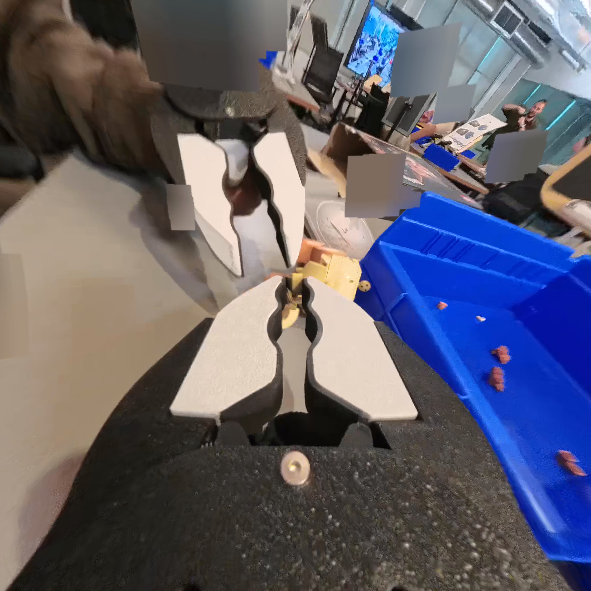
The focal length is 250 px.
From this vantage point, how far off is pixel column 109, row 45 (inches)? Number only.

62.2

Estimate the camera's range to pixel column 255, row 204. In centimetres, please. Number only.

22.6

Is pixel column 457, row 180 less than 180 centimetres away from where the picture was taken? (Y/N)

N

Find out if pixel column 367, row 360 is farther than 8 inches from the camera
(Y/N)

N

